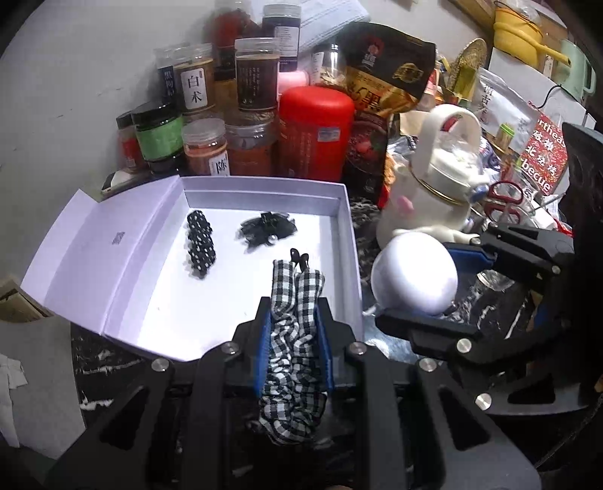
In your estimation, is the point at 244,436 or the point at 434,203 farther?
the point at 434,203

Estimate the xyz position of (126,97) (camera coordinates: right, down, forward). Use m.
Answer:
(-0.296, -0.254, 0.267)

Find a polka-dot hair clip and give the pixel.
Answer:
(201, 249)

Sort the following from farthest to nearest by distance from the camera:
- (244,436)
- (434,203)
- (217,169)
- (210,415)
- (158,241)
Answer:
1. (217,169)
2. (158,241)
3. (434,203)
4. (244,436)
5. (210,415)

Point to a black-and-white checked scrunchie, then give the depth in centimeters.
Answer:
(292, 339), 10.1 centimeters

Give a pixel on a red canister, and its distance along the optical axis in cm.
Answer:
(315, 132), 25.8 cm

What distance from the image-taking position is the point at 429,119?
0.157 m

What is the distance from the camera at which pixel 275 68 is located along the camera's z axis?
235 mm

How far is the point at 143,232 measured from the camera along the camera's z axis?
214 mm

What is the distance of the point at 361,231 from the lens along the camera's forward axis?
1.025 feet

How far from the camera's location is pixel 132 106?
0.939 feet

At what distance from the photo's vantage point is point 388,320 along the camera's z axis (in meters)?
0.102

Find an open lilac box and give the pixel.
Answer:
[264,190]

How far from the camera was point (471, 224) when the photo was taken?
0.195m

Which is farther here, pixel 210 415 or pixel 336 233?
pixel 336 233

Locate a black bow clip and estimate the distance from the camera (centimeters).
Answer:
[266, 230], 27.3 centimeters

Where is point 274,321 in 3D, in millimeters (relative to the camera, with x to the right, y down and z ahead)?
(-9, 38, 106)

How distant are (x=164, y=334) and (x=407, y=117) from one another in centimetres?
50.7

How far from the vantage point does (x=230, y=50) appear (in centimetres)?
26.9

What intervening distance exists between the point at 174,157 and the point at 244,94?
130 mm

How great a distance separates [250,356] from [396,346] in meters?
0.196

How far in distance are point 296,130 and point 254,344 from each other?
0.253 meters
